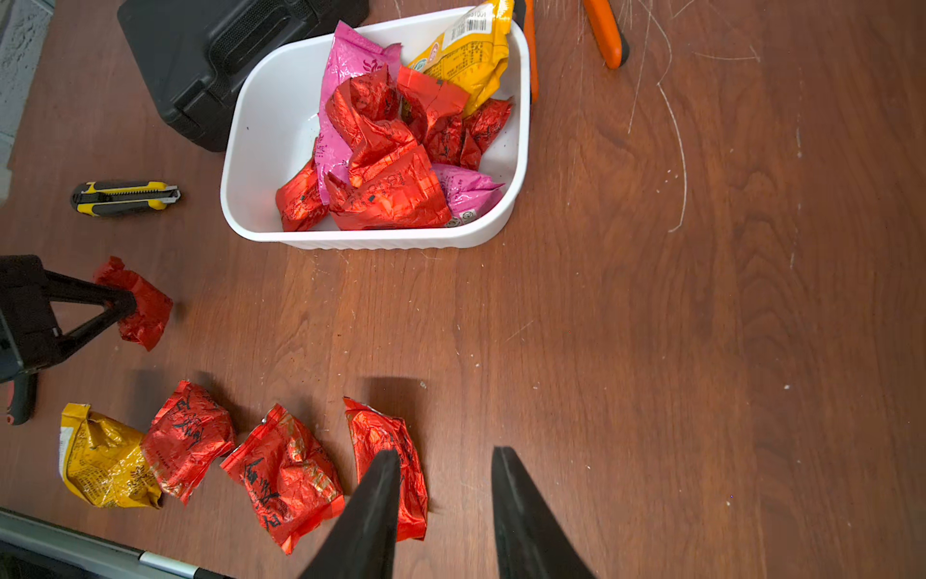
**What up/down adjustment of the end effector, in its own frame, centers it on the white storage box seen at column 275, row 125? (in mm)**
76 millimetres up.

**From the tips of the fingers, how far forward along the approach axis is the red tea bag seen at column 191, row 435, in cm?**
13 centimetres.

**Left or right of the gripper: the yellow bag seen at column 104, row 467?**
Left.

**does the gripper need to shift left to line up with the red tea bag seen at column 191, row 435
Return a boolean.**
True

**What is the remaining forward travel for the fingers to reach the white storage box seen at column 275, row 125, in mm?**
280 millimetres.

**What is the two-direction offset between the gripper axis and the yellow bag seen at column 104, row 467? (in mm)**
288 millimetres left and 160 millimetres down.

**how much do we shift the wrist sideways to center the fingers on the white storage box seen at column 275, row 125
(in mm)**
170 millimetres left.

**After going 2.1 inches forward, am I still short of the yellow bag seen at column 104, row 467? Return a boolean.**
True

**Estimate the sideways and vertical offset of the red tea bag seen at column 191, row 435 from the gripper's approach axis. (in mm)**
216 millimetres left and 138 millimetres down.

